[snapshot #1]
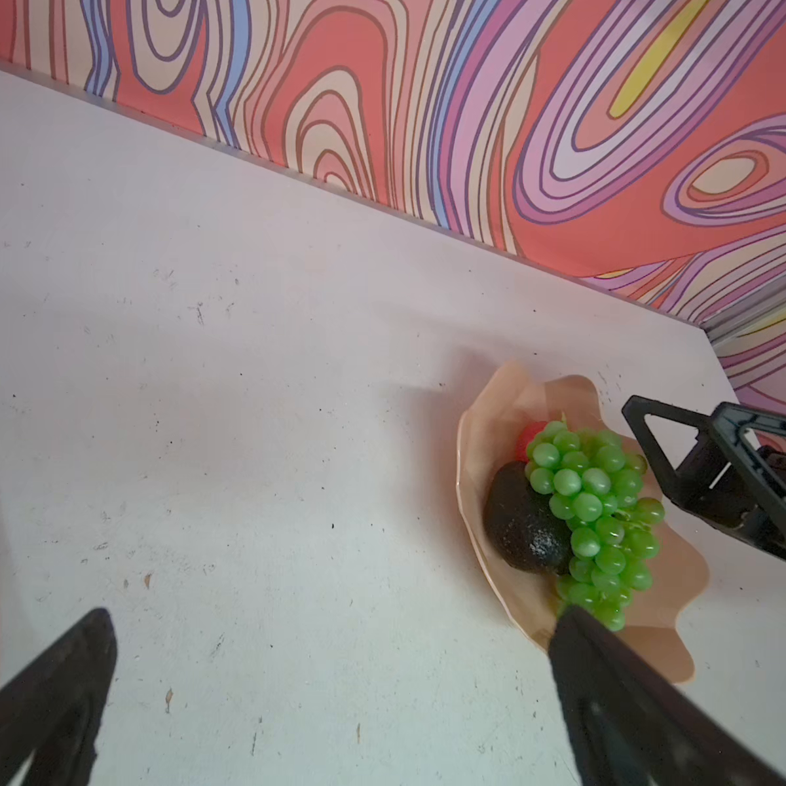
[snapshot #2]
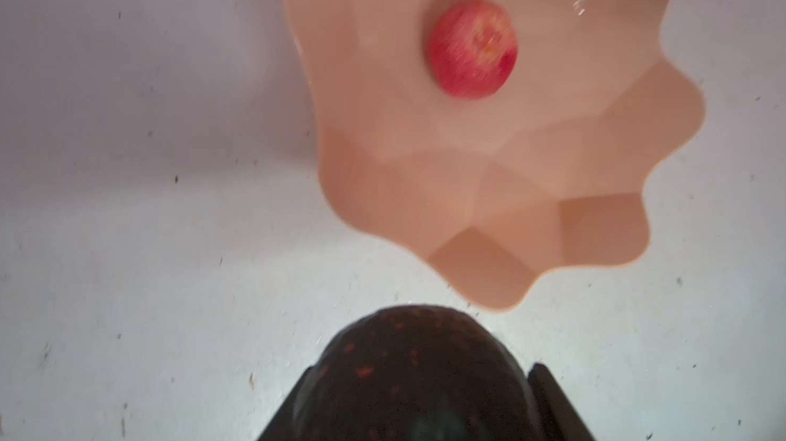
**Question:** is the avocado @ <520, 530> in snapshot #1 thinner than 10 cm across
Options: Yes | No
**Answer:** Yes

